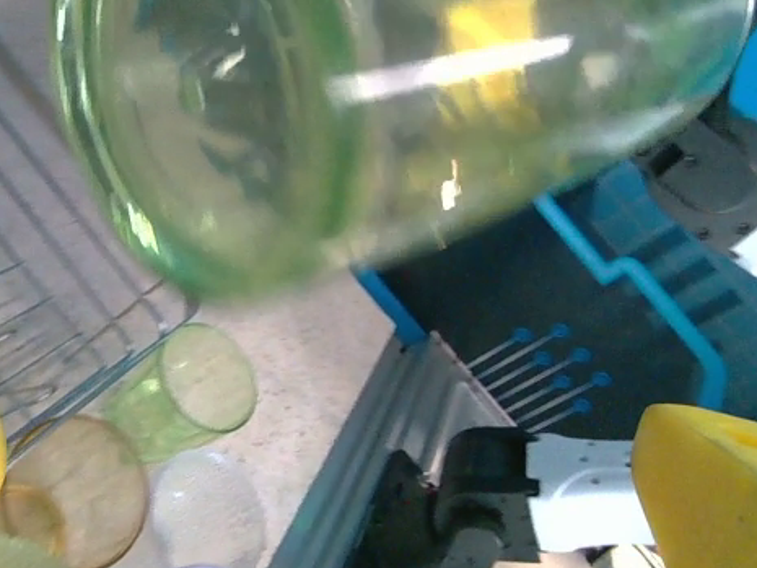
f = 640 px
<question>How much space is there between your fingertips and the amber cup located at (78, 492)?</question>
<answer>321mm in a straight line.</answer>
